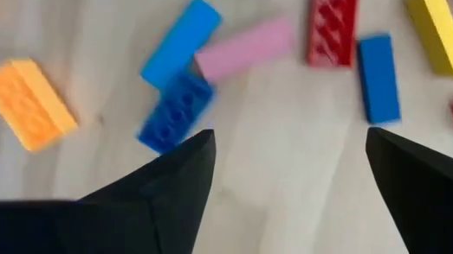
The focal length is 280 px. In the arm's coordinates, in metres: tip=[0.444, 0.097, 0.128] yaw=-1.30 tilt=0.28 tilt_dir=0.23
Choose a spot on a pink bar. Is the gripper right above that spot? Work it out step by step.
Pink bar: at (264, 42)
Where the gripper would land: (272, 108)
Gap right in the picture ≈ -0.007 m
Gap up in the picture ≈ 0.052 m
Picture right, in the arm's axes = (cos(yaw), sin(yaw)) = (cos(-1.30), sin(-1.30)) = (0.267, -0.964)
Picture up, in the arm's axes = (-sin(yaw), cos(yaw)) = (0.964, 0.267)
Move = gap right × picture right + gap up × picture up = -0.007 × (0.267, -0.964) + 0.052 × (0.964, 0.267) = (0.048, 0.021) m
Goal = tip + move = (0.444, 0.097) + (0.048, 0.021) = (0.492, 0.118) m
Distance to move = √(0.048² + 0.021²) = 0.052 m
Lined up (within 0.02 m)? 0.052 ≥ 0.02, so no
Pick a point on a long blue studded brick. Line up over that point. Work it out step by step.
Long blue studded brick: at (187, 95)
Where the gripper would land: (272, 108)
Gap right in the picture ≈ -0.066 m
Gap up in the picture ≈ 0.011 m
Picture right, in the arm's axes = (cos(yaw), sin(yaw)) = (cos(-1.30), sin(-1.30)) = (0.267, -0.964)
Picture up, in the arm's axes = (-sin(yaw), cos(yaw)) = (0.964, 0.267)
Move = gap right × picture right + gap up × picture up = -0.066 × (0.267, -0.964) + 0.011 × (0.964, 0.267) = (-0.007, 0.067) m
Goal = tip + move = (0.444, 0.097) + (-0.007, 0.067) = (0.437, 0.164) m
Distance to move = √((-0.007)² + 0.067²) = 0.067 m
Lined up before moving (within 0.02 m)? 0.067 ≥ 0.02, so no
